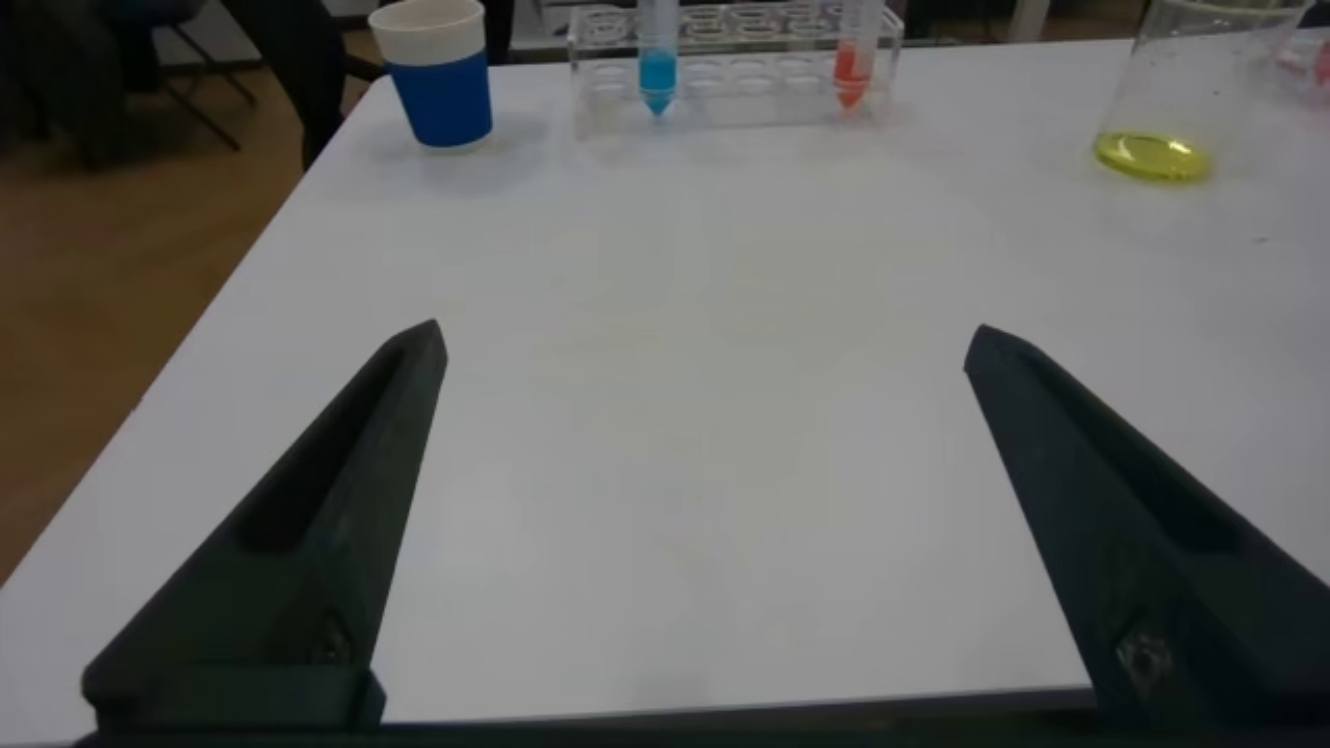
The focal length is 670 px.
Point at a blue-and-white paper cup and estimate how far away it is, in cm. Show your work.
Location: (441, 71)
Endpoints: (394, 77), (487, 70)
Span in pixels = √((487 − 394)² + (77 − 70)²) = 93 px
True span ≈ 6.4 cm
Depth = focal length × true span ÷ span in pixels = 670 × 6.4 ÷ 93 = 46.1 cm
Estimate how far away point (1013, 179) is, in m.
0.449
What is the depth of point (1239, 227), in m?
0.399
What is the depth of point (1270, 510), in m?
0.258
